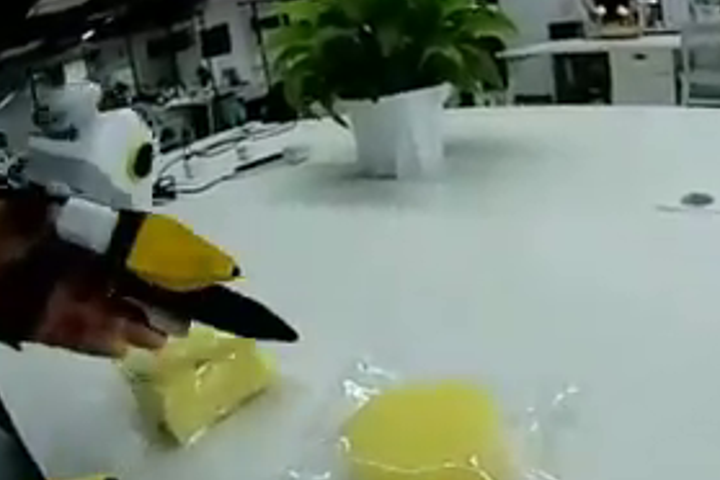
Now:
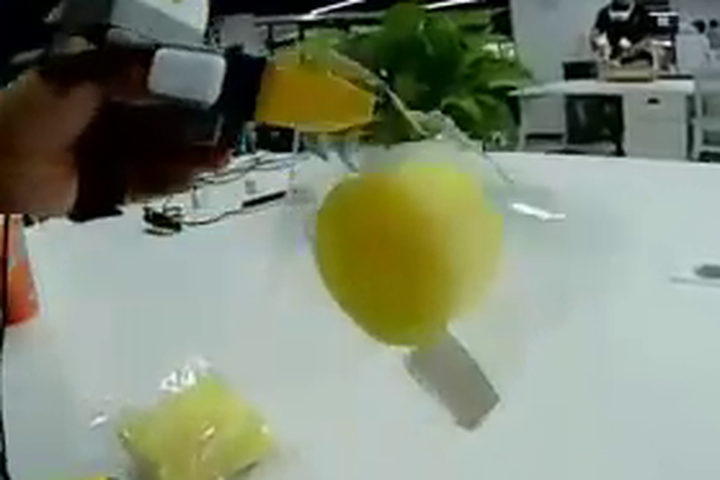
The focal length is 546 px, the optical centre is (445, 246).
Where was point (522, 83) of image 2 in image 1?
[507, 39]
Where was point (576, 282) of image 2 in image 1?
[565, 215]
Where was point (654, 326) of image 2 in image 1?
[642, 250]
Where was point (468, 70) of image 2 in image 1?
[450, 21]
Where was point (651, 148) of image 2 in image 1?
[639, 100]
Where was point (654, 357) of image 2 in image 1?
[643, 276]
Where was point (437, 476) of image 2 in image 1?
hidden
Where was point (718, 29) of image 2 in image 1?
out of view
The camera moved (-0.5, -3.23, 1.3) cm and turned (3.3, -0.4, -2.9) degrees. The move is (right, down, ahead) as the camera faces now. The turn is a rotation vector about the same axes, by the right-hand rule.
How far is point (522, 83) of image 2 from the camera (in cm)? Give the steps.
Match in image 1: (507, 39)
Lens distortion: too large to triangulate
Depth by eye ~ 80.7 cm
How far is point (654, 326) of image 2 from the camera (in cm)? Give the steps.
Match in image 1: (642, 250)
Lens distortion: too large to triangulate
Depth by eye ~ 46.2 cm
